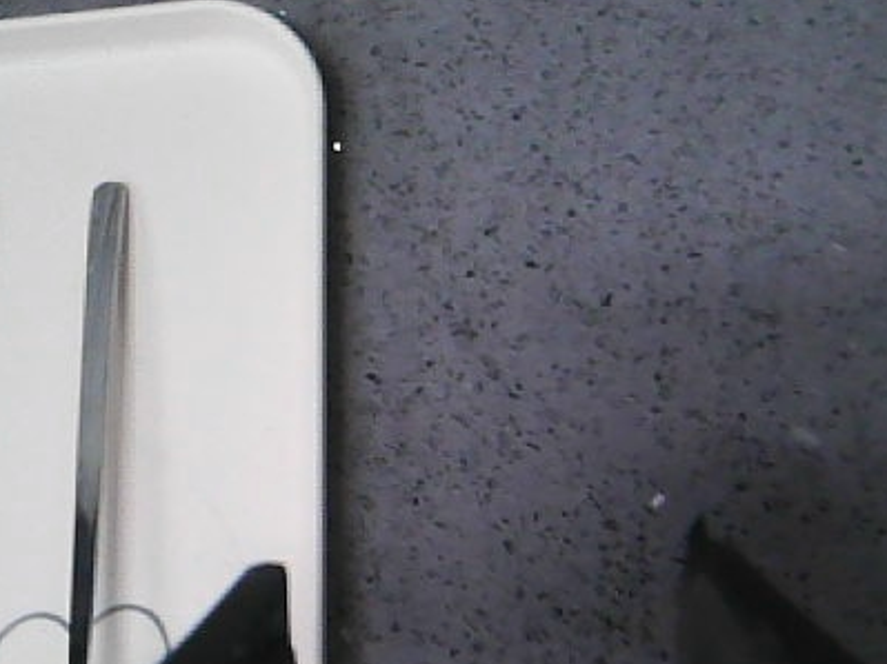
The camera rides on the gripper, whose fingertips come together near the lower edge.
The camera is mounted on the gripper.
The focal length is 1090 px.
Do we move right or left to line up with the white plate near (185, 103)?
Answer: Left, no doubt.
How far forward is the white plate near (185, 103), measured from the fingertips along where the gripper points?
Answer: 204 millimetres from the fingertips.
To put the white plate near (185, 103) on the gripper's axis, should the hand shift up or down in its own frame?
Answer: It's up in the gripper's frame.
